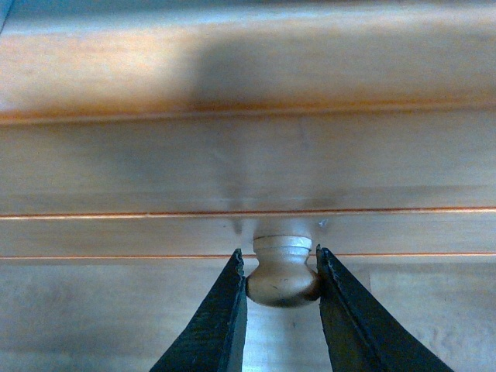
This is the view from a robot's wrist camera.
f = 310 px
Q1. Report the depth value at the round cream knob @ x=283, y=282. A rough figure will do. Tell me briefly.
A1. Around 9 cm.

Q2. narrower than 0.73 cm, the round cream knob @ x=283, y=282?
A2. No.

